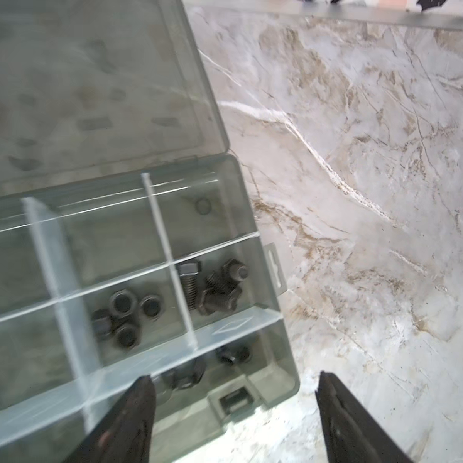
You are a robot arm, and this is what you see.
Query: Does the end effector need a leftward or rightward shift to align with the translucent smoky-grey plastic organizer box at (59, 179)?
[A] right
[B] left
Result: [B]
Query: my fingertips and the bolt at (190, 267): how far apart?
[A] 137 mm
[B] 63 mm
Result: [A]
Query: Give the depth of the lid at (25, 95) relative to the camera.
[A] 215 mm
[B] 445 mm
[C] 50 mm
[D] 104 mm
Result: [A]
Query: Looking at the image, does the lid at (25, 95) sit to the right of the end effector?
[A] No
[B] Yes
Result: [A]
